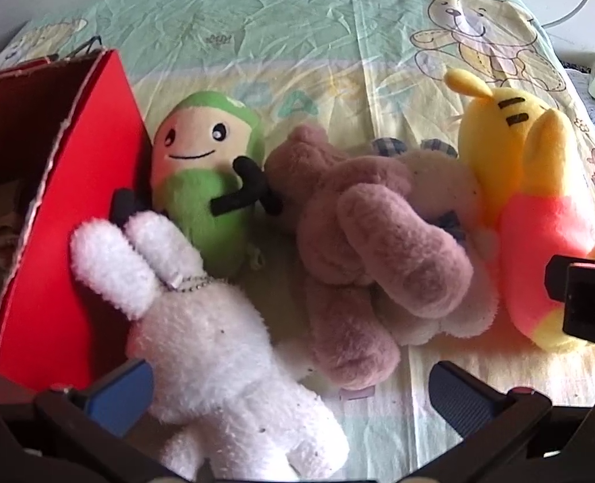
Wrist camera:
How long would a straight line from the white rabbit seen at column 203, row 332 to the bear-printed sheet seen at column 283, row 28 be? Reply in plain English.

In the real scene, the white rabbit seen at column 203, row 332 and the bear-printed sheet seen at column 283, row 28 are separated by 38.7 centimetres, point to point.

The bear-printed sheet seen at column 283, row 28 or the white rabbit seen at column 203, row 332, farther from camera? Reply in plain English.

Between the bear-printed sheet seen at column 283, row 28 and the white rabbit seen at column 203, row 332, the more distant from the lens is the bear-printed sheet.

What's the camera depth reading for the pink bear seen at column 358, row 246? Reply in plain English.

The pink bear seen at column 358, row 246 has a depth from the camera of 20.1 centimetres.

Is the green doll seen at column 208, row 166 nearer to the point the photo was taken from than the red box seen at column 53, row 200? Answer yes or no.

no

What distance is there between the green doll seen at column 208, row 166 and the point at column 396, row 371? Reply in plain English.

As the crow flies, the green doll seen at column 208, row 166 to the point at column 396, row 371 is 16.8 centimetres.

